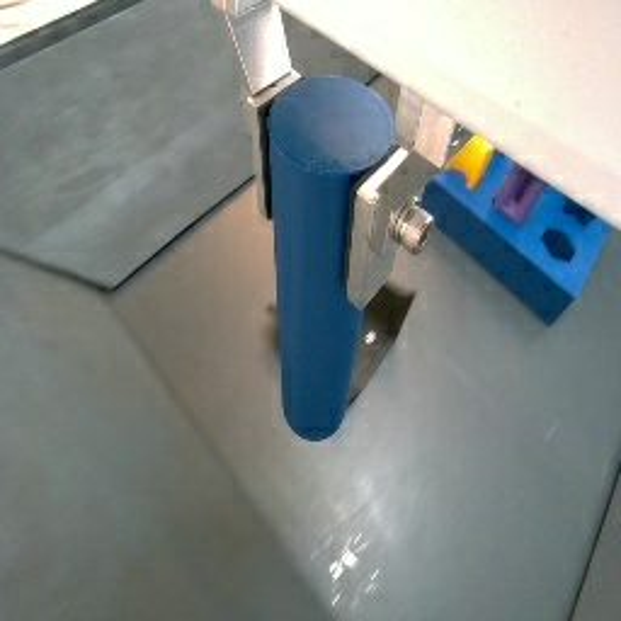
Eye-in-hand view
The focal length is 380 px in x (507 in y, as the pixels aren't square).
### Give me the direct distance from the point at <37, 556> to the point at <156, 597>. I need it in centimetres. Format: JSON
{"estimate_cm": 7.6}

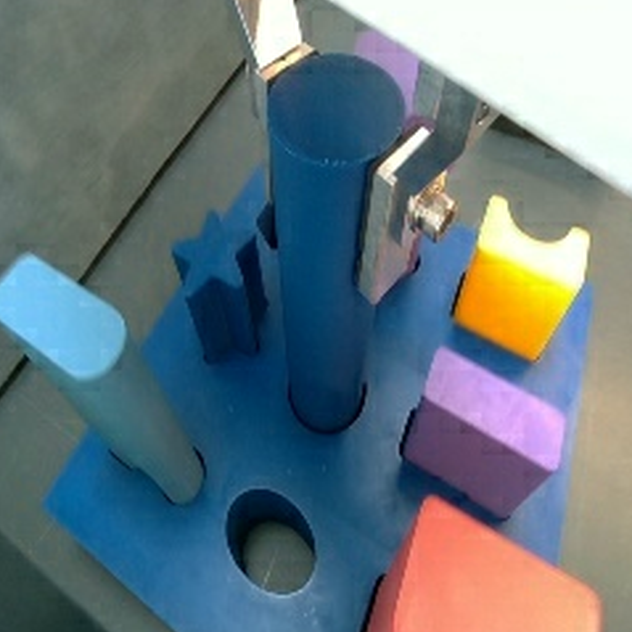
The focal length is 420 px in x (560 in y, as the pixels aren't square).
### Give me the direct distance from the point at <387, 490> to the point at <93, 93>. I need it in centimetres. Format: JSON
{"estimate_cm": 33.0}

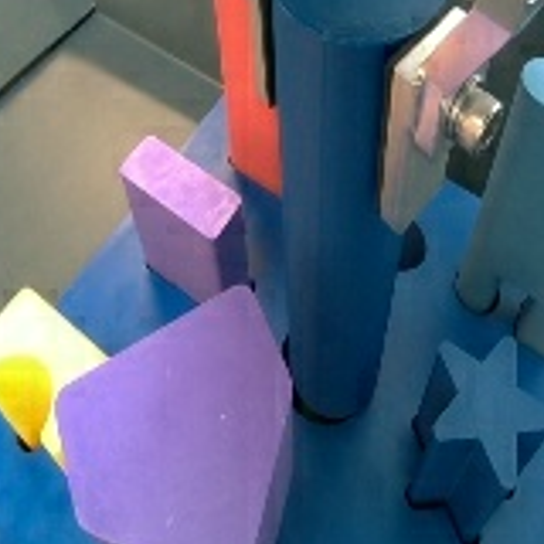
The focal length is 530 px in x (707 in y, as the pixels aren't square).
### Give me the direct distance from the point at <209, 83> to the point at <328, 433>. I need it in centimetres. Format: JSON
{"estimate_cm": 24.3}

